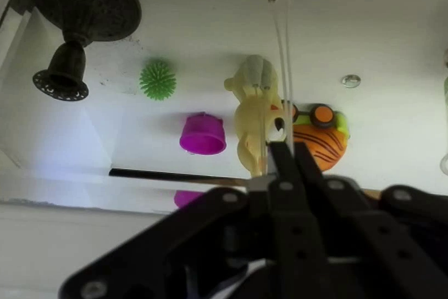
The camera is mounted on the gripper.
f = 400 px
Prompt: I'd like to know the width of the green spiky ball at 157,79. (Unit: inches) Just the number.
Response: 1.4

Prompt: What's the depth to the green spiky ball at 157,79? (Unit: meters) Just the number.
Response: 0.404

